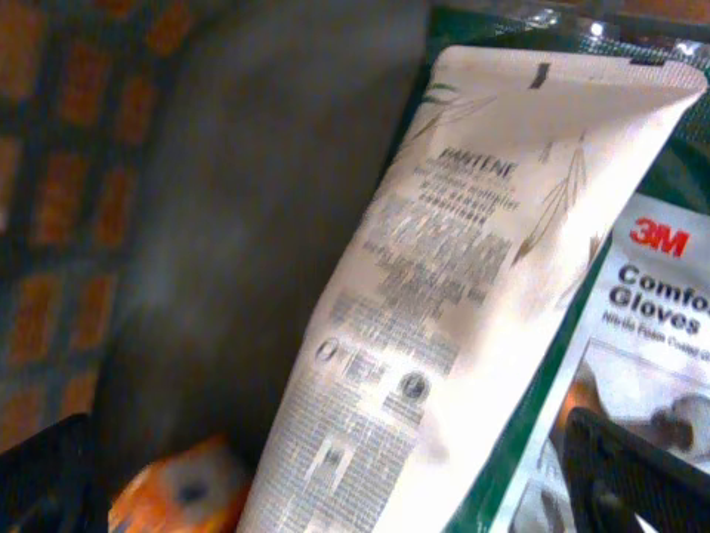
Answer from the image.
Tell me the distance from the camera to the surface at (701, 441). (Unit: meters)
0.144 meters
Depth estimate for the surface at (534, 86), please. (Unit: meters)
0.137 meters
Of the two, the surface at (657, 33) and the surface at (203, 280), which one is farther back?
The surface at (203, 280)
Between the surface at (553, 434) and the surface at (499, 400), what's closest to the camera?
The surface at (499, 400)
